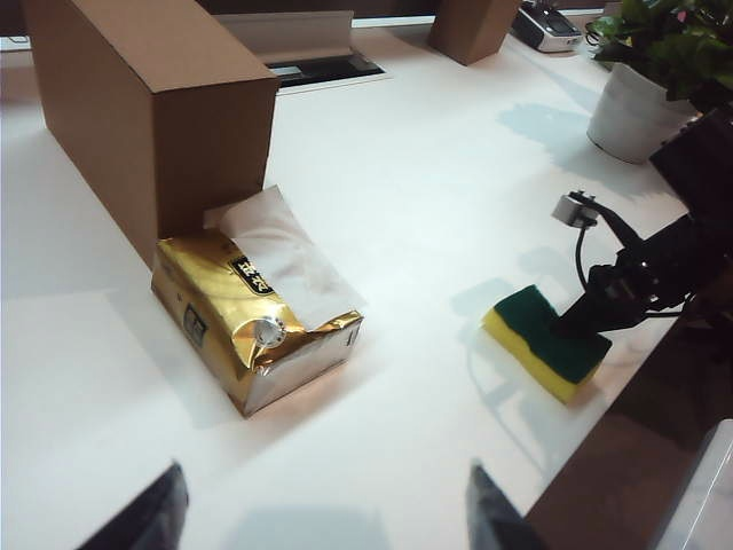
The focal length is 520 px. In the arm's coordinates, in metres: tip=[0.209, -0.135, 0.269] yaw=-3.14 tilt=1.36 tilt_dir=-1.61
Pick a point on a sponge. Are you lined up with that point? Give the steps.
Sponge: at (546, 340)
Spot straight below the gripper: below the image
Error right in the image: about 0.217 m
Error up in the image: about 0.281 m
Image right, in the arm's axes = (cos(yaw), sin(yaw)) = (cos(-3.14), sin(-3.14)) = (-1.000, -0.002)
Image up, in the arm's axes = (-sin(yaw), cos(yaw)) = (0.002, -1.000)
Move = error right * image right + error up * image up = 0.217 * (-1.000, -0.002) + 0.281 * (0.002, -1.000) = (-0.216, -0.281) m
Target = tip + move = (0.209, -0.135) + (-0.216, -0.281) = (-0.007, -0.416) m
Distance to move = sqrt((-0.216)^2 + (-0.281)^2) = 0.354 m
Lined up (within 0.02 m)? 0.354 >= 0.02, so no
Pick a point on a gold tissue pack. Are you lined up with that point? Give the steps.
Gold tissue pack: at (255, 331)
Spot straight below the gripper: below the image
Error right in the image: about -0.037 m
Error up in the image: about 0.192 m
Image right, in the arm's axes = (cos(yaw), sin(yaw)) = (cos(-3.14), sin(-3.14)) = (-1.000, -0.002)
Image up, in the arm's axes = (-sin(yaw), cos(yaw)) = (0.002, -1.000)
Move = error right * image right + error up * image up = -0.037 * (-1.000, -0.002) + 0.192 * (0.002, -1.000) = (0.037, -0.192) m
Target = tip + move = (0.209, -0.135) + (0.037, -0.192) = (0.246, -0.327) m
Distance to move = sqrt(0.037^2 + (-0.192)^2) = 0.196 m
Lined up (within 0.02 m)? 0.196 >= 0.02, so no
